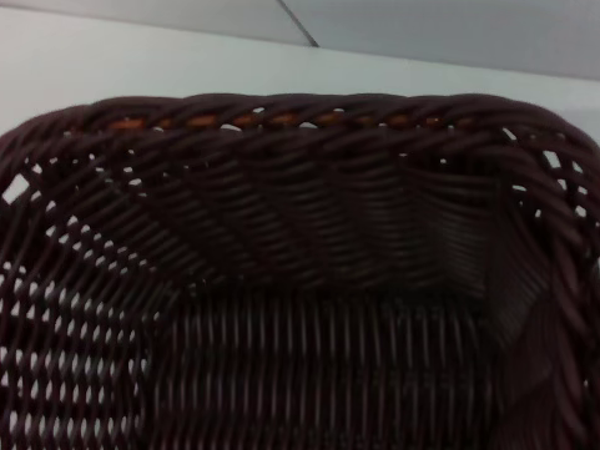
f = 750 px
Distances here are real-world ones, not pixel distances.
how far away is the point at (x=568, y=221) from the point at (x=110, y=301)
0.178 m
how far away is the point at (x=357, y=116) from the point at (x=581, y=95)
0.111 m
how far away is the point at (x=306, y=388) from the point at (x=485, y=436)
0.067 m
